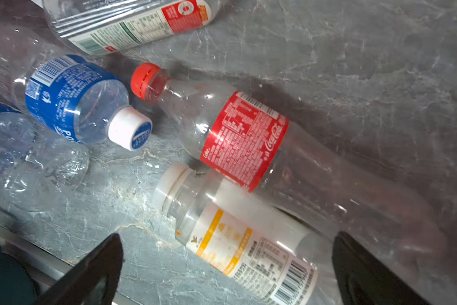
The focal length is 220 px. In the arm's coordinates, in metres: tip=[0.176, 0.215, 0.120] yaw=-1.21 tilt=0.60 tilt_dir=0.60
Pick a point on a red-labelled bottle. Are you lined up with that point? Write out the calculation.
Red-labelled bottle: pixel (244, 138)
Spot straight below the gripper: (235, 210)
Offset right in the image ≈ 0.008 m
Offset up in the image ≈ 0.046 m
Image right, in the arm's axes = (cos(yaw), sin(yaw)) = (cos(-1.21), sin(-1.21)) = (0.353, -0.936)
Image up, in the arm's axes = (-sin(yaw), cos(yaw)) = (0.936, 0.353)
Move = offset right × image right + offset up × image up = 0.008 × (0.353, -0.936) + 0.046 × (0.936, 0.353) = (0.046, 0.009) m
Goal = tip + move = (0.176, 0.215) + (0.046, 0.009) = (0.222, 0.224) m
Length of the move = √(0.046² + 0.009²) = 0.047 m
Lined up (within 0.02 m)? 0.047 ≥ 0.02, so no
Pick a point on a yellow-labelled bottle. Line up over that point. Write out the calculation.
Yellow-labelled bottle: pixel (253, 255)
Spot straight below the gripper: (235, 210)
Offset right in the image ≈ 0.013 m
Offset up in the image ≈ -0.025 m
Image right, in the arm's axes = (cos(yaw), sin(yaw)) = (cos(-1.21), sin(-1.21)) = (0.353, -0.936)
Image up, in the arm's axes = (-sin(yaw), cos(yaw)) = (0.936, 0.353)
Move = offset right × image right + offset up × image up = 0.013 × (0.353, -0.936) + (-0.025) × (0.936, 0.353) = (-0.019, -0.021) m
Goal = tip + move = (0.176, 0.215) + (-0.019, -0.021) = (0.157, 0.194) m
Length of the move = √((-0.019)² + (-0.021)²) = 0.028 m
Lined up before the move (within 0.02 m)? 0.028 ≥ 0.02, so no
